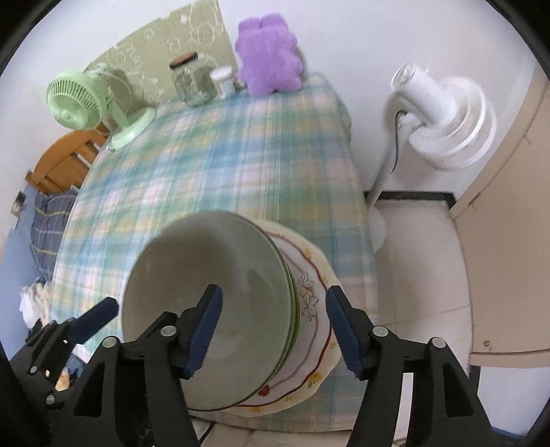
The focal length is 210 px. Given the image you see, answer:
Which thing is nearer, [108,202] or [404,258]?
[108,202]

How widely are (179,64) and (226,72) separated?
0.11 metres

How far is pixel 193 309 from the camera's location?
3.46 inches

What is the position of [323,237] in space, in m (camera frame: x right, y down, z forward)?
(0.061, 0.002, 0.253)

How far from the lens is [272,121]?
360 mm

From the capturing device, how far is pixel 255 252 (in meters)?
0.13

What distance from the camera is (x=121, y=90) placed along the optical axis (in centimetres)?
42.9

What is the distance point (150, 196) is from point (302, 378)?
371 millimetres

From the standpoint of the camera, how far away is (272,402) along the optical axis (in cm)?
14.5

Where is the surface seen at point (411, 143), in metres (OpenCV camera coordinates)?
(0.370, -0.246, 0.441)

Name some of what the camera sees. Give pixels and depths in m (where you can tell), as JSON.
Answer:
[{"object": "bowl", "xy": [206, 261], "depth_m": 0.152}, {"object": "cabinet door", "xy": [509, 241]}, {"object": "white floor fan", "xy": [443, 120]}]

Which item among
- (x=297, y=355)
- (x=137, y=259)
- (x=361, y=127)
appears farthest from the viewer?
(x=361, y=127)

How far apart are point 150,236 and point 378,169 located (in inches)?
34.47

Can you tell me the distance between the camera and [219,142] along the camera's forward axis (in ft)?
1.19

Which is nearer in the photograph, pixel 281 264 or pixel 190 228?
pixel 281 264

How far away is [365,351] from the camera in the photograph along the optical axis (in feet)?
0.21

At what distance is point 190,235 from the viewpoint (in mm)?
148

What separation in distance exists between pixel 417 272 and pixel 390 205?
39.1 cm
